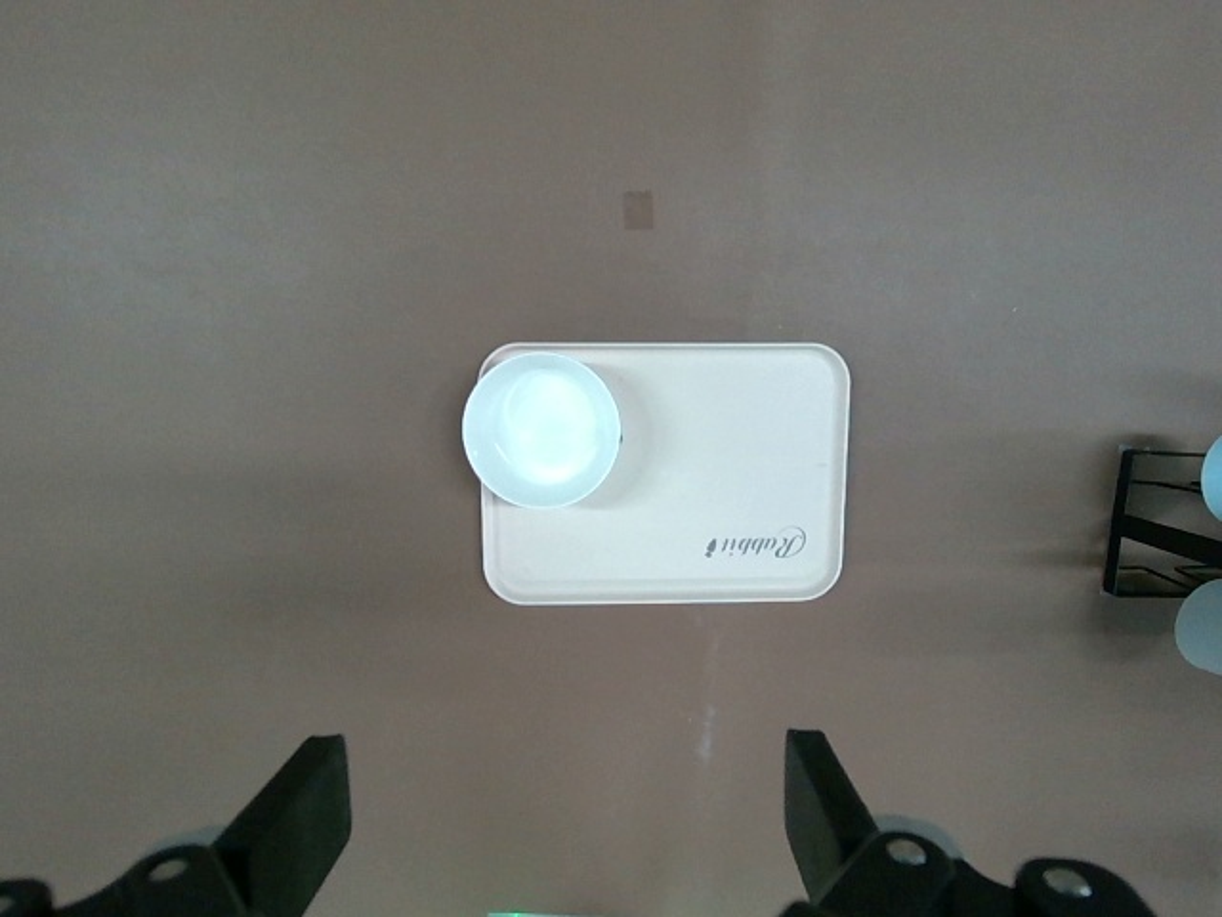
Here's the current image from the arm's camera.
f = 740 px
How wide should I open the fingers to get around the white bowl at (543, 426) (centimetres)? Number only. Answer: 12.0
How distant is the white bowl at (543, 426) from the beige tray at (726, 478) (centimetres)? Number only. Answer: 16.1
